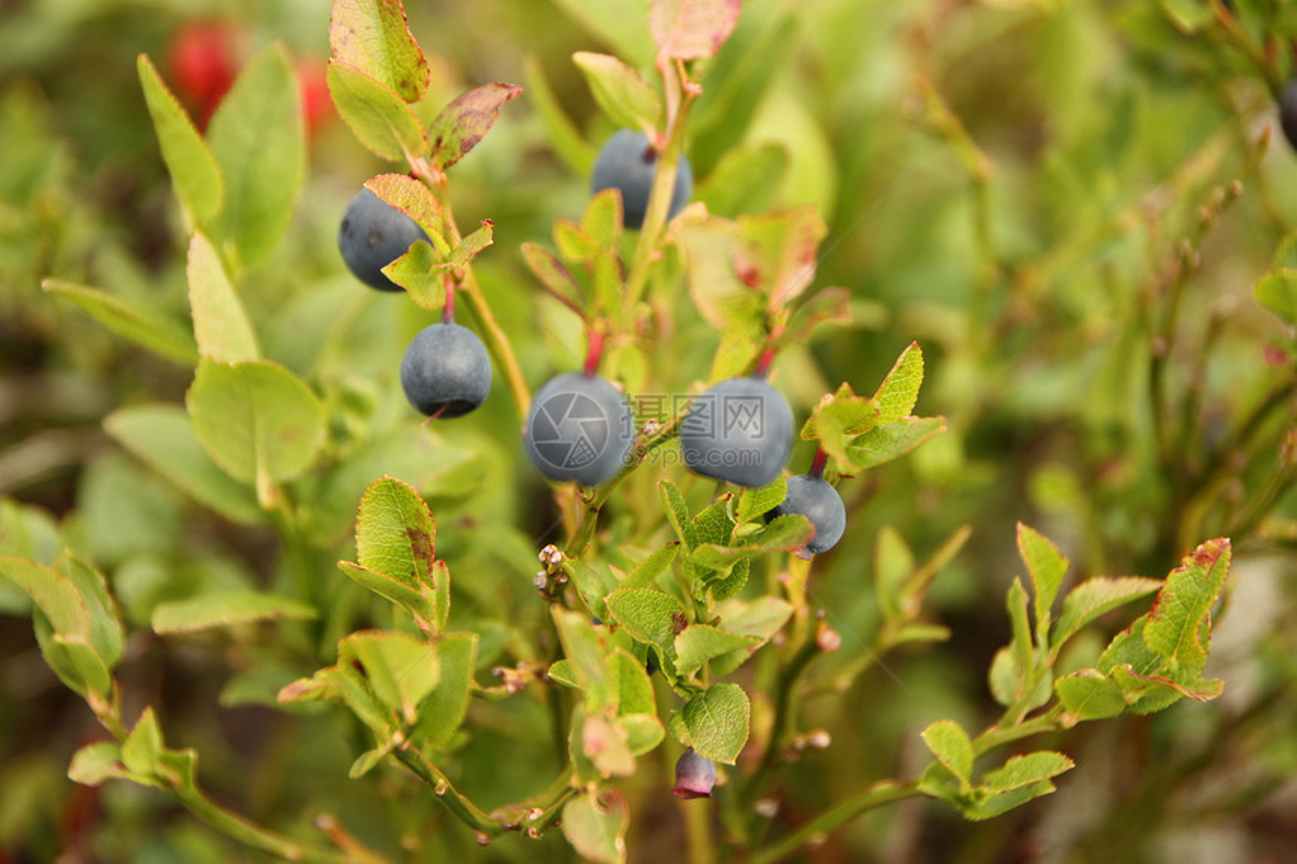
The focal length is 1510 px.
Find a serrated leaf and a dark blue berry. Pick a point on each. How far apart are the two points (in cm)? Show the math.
Serrated leaf: at (258, 156), depth ≈ 14.0 cm
Dark blue berry: at (738, 432), depth ≈ 9.9 cm
Difference in the image plane ≈ 5.0 cm
Depth difference = 14.0 − 9.9 = 4.1 cm
Straight-line distance = √(difference in the image plane² + depth difference²) = √(5.0² + 4.1²) = 6.5 cm
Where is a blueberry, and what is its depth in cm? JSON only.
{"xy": [579, 428], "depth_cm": 10.2}
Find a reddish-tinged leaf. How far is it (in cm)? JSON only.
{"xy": [468, 121], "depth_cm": 10.7}
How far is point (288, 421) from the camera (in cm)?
12.8
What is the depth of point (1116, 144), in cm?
18.6
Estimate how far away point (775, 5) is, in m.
0.16
